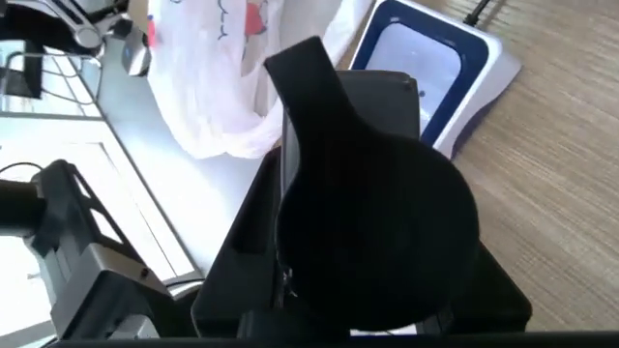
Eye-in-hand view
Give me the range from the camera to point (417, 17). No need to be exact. 9 inches or so.
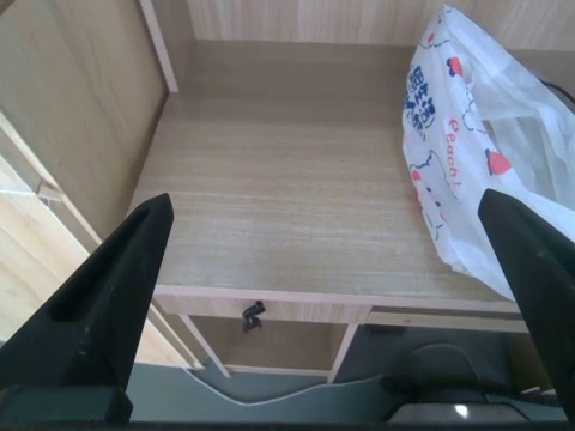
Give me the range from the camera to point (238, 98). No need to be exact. 22 inches or so.
